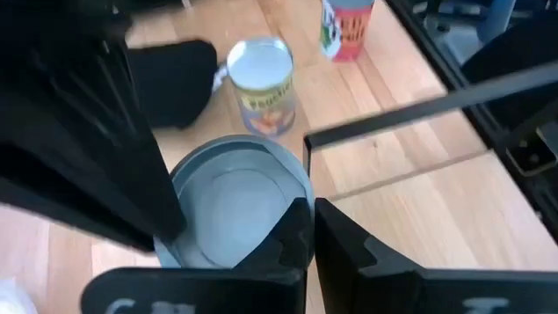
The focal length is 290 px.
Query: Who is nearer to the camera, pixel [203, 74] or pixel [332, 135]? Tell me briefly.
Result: Closer: pixel [332, 135]
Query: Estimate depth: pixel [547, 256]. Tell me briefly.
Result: Approximately 239 mm.
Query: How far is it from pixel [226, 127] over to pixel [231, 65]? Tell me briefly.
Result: Roughly 100 mm.
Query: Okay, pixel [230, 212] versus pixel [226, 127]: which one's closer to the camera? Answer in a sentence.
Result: Pixel [230, 212] is closer to the camera.
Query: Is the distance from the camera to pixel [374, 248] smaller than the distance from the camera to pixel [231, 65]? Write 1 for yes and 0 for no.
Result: 1
